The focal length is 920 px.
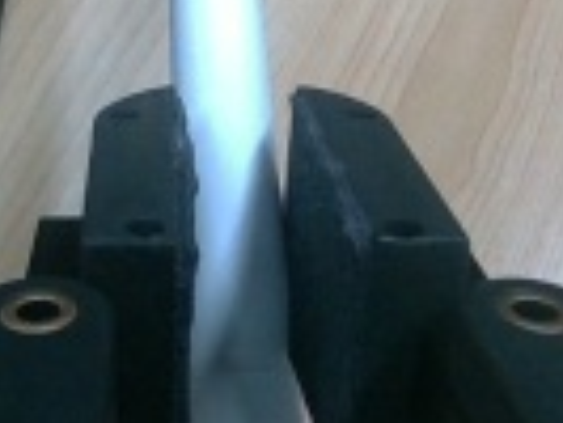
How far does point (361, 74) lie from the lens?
0.790 ft

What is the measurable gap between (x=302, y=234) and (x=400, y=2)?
0.562 ft

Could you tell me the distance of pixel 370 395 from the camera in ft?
0.271

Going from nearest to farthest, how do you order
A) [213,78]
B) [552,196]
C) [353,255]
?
[353,255], [213,78], [552,196]

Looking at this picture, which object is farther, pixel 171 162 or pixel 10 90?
pixel 10 90

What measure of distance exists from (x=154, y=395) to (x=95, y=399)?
0.017 meters

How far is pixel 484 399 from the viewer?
0.235ft

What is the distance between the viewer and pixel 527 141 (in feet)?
0.764

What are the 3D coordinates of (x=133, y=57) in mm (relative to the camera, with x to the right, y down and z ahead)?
(-40, -41, 239)

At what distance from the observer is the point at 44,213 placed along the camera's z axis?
214 mm

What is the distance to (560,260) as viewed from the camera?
21.7 centimetres

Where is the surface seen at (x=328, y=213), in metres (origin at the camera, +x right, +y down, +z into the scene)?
(0.004, 0.000, 0.088)

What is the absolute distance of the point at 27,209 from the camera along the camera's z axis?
21.5 cm

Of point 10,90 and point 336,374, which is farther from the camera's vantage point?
point 10,90

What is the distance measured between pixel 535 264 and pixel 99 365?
0.539 feet

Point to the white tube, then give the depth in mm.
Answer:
(213, 31), 121 mm

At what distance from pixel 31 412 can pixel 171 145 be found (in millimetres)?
37

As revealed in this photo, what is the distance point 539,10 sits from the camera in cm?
25.5
